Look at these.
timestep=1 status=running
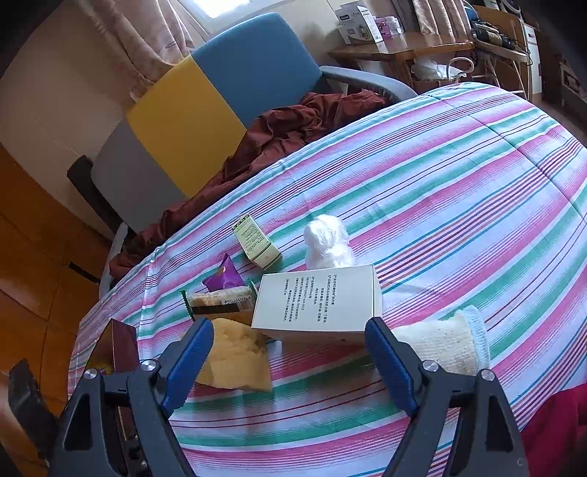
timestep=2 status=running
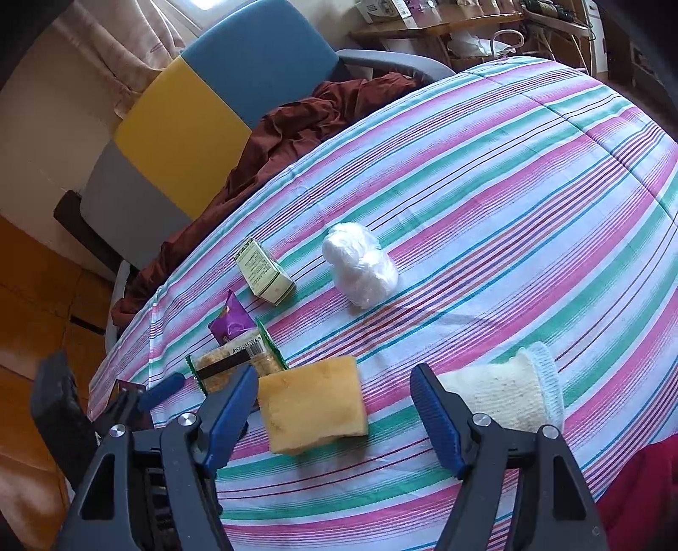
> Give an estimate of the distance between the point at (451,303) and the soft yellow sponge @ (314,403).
11.6 cm
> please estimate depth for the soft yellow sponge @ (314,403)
15.7 cm
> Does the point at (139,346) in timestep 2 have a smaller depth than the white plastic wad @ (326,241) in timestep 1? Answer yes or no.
no
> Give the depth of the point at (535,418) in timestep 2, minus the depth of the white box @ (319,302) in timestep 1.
-7.5 cm
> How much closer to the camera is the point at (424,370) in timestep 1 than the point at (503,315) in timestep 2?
8.1 cm
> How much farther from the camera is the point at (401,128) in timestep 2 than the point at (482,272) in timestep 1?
12.1 cm
